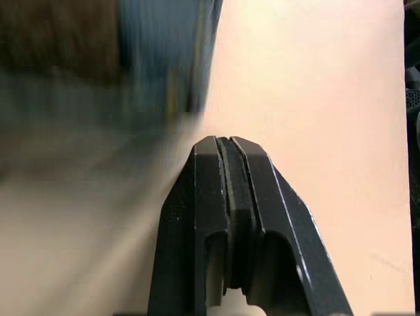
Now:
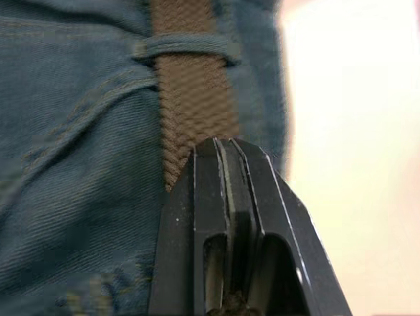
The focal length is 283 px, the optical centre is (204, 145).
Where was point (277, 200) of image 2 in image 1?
on the gripper
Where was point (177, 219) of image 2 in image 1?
on the gripper
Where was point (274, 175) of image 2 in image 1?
on the gripper
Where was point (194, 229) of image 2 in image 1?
on the gripper
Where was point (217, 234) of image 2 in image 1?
on the gripper
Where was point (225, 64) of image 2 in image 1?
out of view
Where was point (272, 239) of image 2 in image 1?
on the gripper
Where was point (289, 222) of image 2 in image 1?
on the gripper
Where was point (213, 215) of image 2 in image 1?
on the gripper
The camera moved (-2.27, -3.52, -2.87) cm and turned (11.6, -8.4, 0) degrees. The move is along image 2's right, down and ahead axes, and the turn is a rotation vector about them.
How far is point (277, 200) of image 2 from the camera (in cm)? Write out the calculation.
Match in image 1: it moves with the camera, so can't triangulate
Depth by eye ≈ 6.3 cm
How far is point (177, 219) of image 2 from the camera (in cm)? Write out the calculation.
Match in image 1: it moves with the camera, so can't triangulate
Depth by eye ≈ 6.0 cm
